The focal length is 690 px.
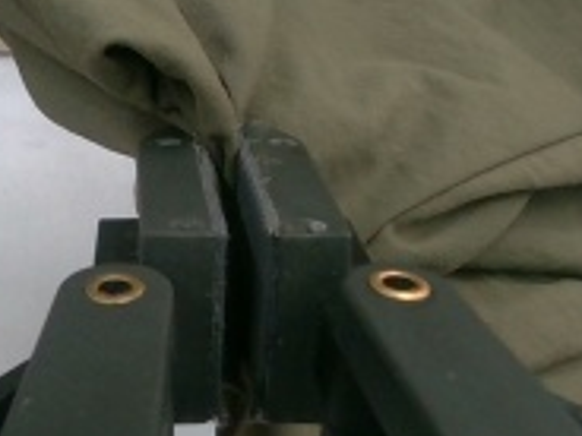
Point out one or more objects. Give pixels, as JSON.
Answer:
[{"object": "cloth", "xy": [510, 58]}]

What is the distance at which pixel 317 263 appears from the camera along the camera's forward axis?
0.08 metres

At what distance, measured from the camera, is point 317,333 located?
0.286 ft

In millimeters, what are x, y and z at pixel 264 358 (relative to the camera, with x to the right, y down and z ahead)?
(-4, 18, 88)

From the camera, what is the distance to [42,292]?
260 mm

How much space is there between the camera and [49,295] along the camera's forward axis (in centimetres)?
26.0

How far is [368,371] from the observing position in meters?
0.07

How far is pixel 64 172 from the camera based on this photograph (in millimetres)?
299

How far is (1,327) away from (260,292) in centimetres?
19.3

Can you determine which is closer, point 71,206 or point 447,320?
point 447,320

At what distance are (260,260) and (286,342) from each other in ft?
0.04

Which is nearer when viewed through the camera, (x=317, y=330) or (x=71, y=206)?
(x=317, y=330)

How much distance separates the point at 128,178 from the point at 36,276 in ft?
0.22

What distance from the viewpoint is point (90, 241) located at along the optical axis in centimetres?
28.0

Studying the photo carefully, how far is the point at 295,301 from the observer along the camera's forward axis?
85 mm

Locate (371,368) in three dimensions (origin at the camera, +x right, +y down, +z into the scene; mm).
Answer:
(8, 15, 71)

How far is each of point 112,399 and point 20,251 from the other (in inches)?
9.11
